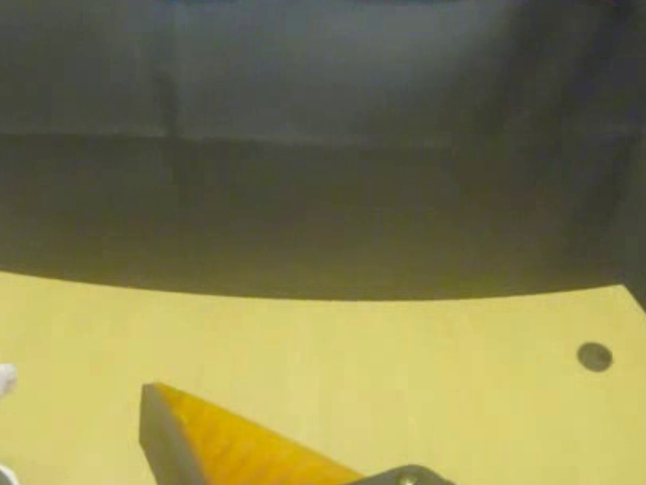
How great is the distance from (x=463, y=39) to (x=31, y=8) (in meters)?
0.496

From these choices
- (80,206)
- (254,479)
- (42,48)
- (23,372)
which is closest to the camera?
(254,479)

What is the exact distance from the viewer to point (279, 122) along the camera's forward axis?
0.540 metres

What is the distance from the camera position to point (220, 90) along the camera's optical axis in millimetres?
525

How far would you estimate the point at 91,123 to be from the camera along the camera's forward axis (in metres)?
0.533

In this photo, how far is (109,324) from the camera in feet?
1.538

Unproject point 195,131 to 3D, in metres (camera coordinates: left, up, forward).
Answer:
(0.139, 0.139, 0.544)

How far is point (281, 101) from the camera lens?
53.1 cm

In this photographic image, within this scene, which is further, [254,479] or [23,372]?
[23,372]

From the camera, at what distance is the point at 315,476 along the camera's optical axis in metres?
0.112

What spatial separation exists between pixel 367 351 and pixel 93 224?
0.376 m

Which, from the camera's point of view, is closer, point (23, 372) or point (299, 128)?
point (23, 372)

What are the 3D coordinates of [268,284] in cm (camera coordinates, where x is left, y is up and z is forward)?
(6.5, -5.7, 63.1)

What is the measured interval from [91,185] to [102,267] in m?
0.128

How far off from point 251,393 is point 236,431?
30.5 centimetres

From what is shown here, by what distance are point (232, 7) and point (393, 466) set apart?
1.656ft

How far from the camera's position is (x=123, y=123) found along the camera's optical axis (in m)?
0.537

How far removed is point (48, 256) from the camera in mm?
606

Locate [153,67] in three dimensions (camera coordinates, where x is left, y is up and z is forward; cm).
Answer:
(17.7, 21.8, 51.1)

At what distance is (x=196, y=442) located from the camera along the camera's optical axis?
0.405 feet

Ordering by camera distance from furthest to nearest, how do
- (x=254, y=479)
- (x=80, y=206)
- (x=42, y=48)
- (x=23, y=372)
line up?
(x=80, y=206) → (x=42, y=48) → (x=23, y=372) → (x=254, y=479)

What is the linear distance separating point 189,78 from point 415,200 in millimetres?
296

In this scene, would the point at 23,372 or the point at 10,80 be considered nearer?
the point at 23,372
